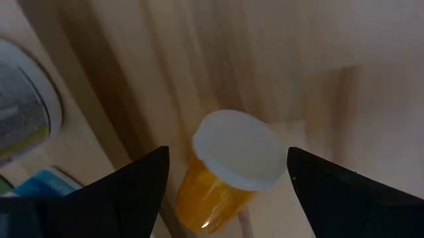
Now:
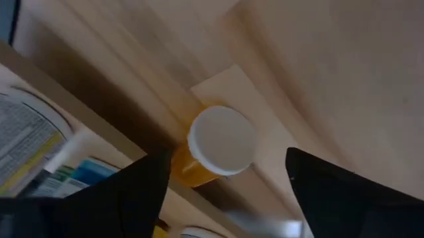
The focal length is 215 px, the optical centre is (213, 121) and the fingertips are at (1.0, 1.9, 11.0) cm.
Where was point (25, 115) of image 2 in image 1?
[16, 87]
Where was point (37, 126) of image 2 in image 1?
[26, 109]
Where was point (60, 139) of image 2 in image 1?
[43, 136]
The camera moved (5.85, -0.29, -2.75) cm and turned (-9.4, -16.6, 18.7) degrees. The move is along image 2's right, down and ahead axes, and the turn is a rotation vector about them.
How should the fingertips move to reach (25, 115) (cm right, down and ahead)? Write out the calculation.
Same point in image 1: (16, 87)
Lens distortion: small
Without the rotation = (16, 87) rotated by (9.4, 16.6, -18.7) degrees = (101, 106)
Parallax in x = 101 - 25 = 76 px
Pixels from centre = 101 - 213 = -112 px
Depth = (focal length × move right - pixels from centre × move ahead) / parallax = (215 × 5.85 - (-112) × (-2.75)) / 76 = (1257.75 - 308) / 76 = 949.75 / 76 = 12.5 cm
Right of the camera ≈ -11.1 cm
Down from the camera ≈ -0.4 cm
Offset = (right, down, depth) - fingertips = (-11.1, -0.4, 12.5) - (1.0, 1.9, 11.0) = (-12.1, -2.3, 1.5) cm
If I closed now, would that point be between the fingertips? no
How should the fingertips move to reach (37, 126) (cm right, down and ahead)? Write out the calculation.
Same point in image 1: (26, 109)
Lens distortion: small
Without the rotation = (26, 109) rotated by (9.4, 16.6, -18.7) degrees = (114, 120)
Parallax in x = 114 - 37 = 77 px
Pixels from centre = 114 - 213 = -99 px
Depth = (focal length × move right - pixels from centre × move ahead) / parallax = (215 × 5.85 - (-99) × (-2.75)) / 77 = (1257.75 - 272.25) / 77 = 985.5 / 77 = 12.8 cm
Right of the camera = (x - centre x) × depth / focal length = (37 - 213) × 12.8 / 215 = -10.5 cm
Down from the camera = (y - centre y) × depth / focal length = (126 - 121) × 12.8 / 215 = 0.3 cm
Offset = (right, down, depth) - fingertips = (-10.5, 0.3, 12.8) - (1.0, 1.9, 11.0) = (-11.5, -1.6, 1.8) cm
If I closed now, would that point be between the fingertips? no
